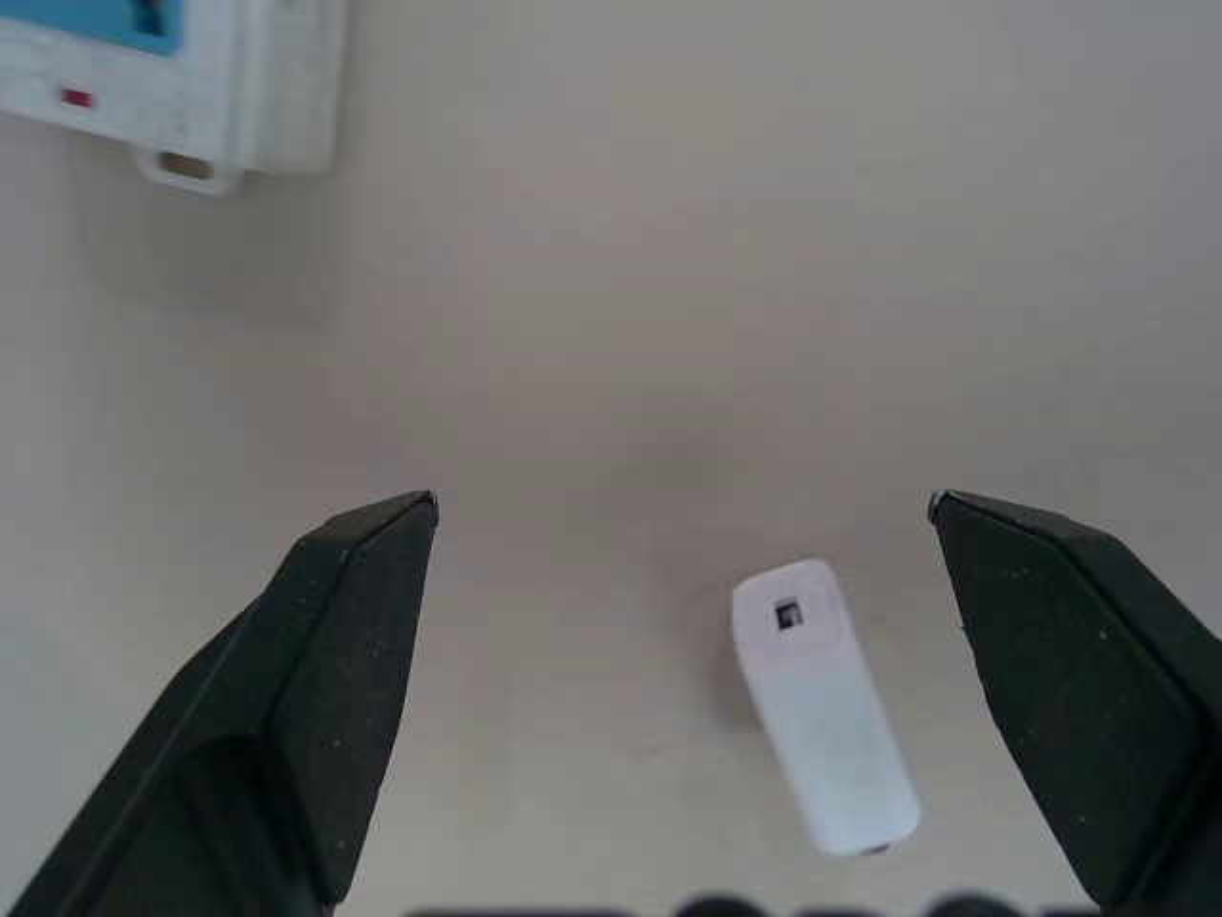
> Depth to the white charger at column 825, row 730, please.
15.0 centimeters
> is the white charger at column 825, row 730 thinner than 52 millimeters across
yes
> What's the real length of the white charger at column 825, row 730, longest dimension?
6.1 centimeters
